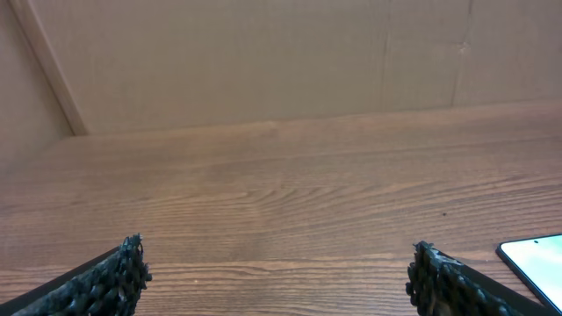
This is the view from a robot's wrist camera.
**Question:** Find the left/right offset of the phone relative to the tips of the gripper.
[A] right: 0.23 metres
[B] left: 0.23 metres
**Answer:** A

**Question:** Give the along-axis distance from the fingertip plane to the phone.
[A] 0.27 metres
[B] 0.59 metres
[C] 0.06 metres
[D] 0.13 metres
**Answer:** D

